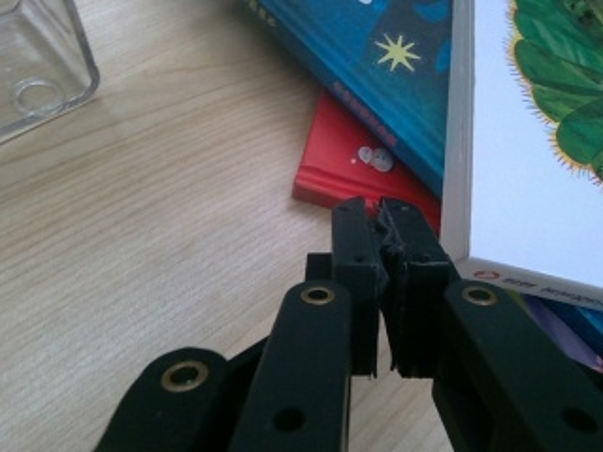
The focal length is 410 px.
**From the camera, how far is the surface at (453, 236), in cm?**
10.9 cm

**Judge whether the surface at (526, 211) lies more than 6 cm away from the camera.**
Yes

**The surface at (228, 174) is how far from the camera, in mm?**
146 mm

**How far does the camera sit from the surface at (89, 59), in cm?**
15.4 cm

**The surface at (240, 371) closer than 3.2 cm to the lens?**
No

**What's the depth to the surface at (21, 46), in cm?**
15.2 cm

